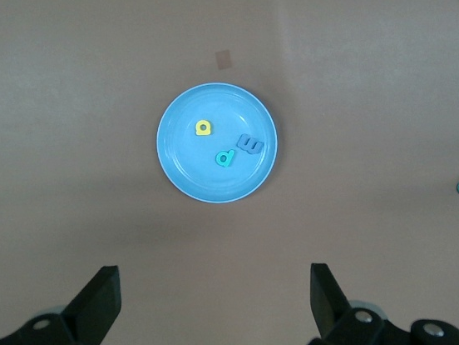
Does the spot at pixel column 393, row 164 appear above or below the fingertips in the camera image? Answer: above
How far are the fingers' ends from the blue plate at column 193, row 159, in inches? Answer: 15.6
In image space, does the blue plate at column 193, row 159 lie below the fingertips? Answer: no
